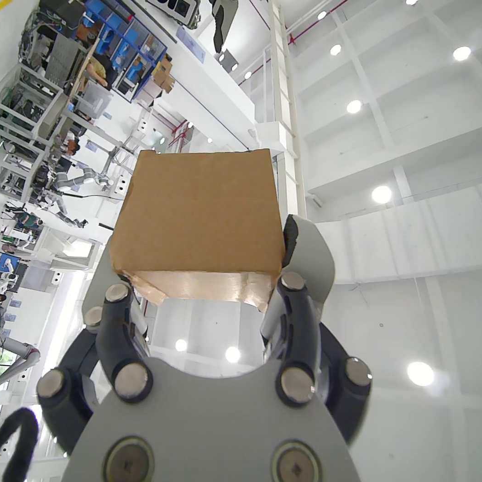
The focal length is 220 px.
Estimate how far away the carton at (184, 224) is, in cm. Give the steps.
True size ≈ 8.0 cm
Edge pixels: (117, 220), (282, 231)
Size in the image = √((282 − 117)² + (231 − 220)²) = 165 px
Distance = focal length × true size ÷ size in the image = 220 × 8.0 ÷ 165 = 10.7 cm
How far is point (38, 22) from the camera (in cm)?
255.7
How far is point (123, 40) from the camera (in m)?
3.505
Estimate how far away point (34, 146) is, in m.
3.233
